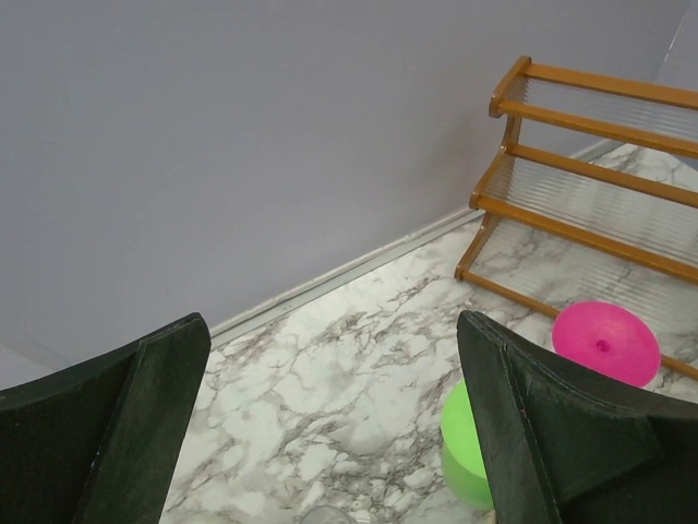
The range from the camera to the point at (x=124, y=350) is 0.104 m.
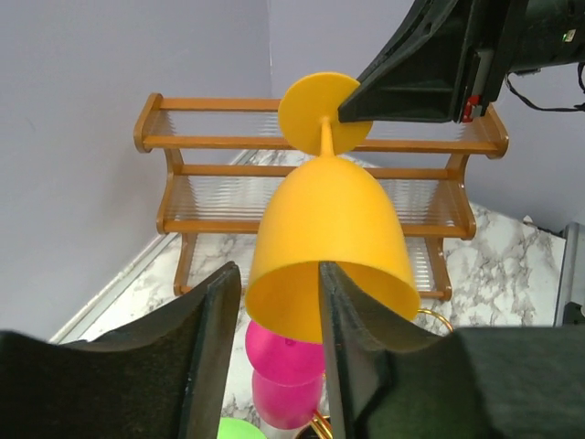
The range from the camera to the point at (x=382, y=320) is 0.084 m.
